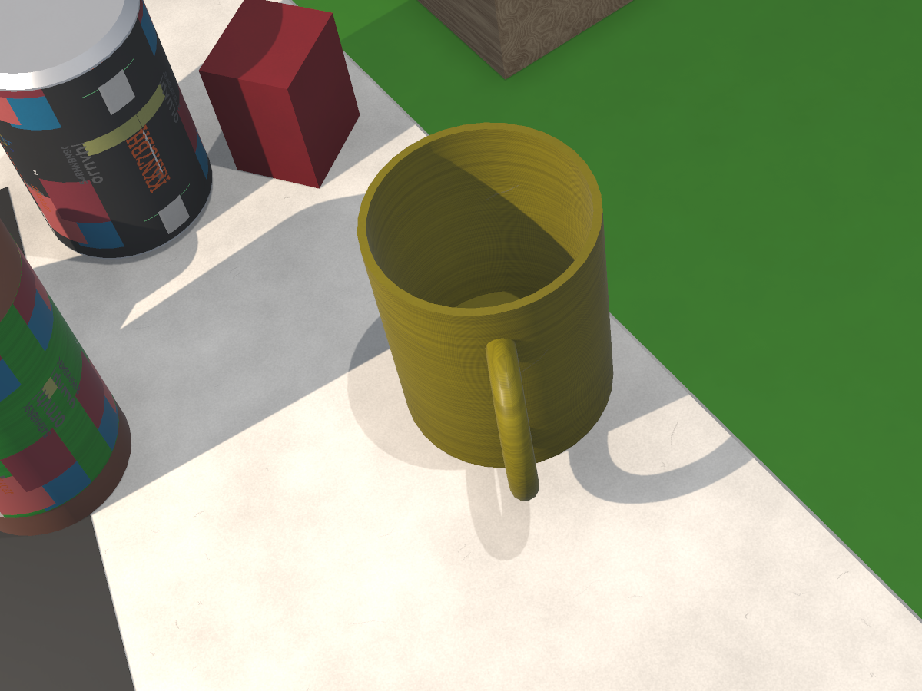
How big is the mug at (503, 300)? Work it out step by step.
Physical span ≈ 12.6 cm
Edge pixels: (452, 128), (551, 457)
Span in the image = sqrt((551 - 452)^2 + (457 - 128)^2) = 344 px
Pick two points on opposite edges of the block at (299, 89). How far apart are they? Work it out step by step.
Physical span ≈ 6.0 cm
Edge pixels: (215, 112), (349, 76)
Span in the image = sqrt((349 - 215)^2 + (112 - 76)^2) = 139 px
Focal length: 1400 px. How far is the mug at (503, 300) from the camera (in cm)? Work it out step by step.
Distance = focal length * physical span / span in the image = 1400 * 12.6 / 344 = 51.3 cm
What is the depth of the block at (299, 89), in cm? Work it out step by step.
Distance = focal length * physical span / span in the image = 1400 * 6.0 / 139 = 60.4 cm
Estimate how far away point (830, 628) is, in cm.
46.8
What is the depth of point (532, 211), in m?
0.511
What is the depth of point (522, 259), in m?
0.538
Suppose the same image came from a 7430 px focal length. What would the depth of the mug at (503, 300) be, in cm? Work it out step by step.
Distance = focal length * physical span / span in the image = 7430 * 12.6 / 344 = 272.1 cm
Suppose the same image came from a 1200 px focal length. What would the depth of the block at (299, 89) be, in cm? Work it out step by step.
Distance = focal length * physical span / span in the image = 1200 * 6.0 / 139 = 51.8 cm
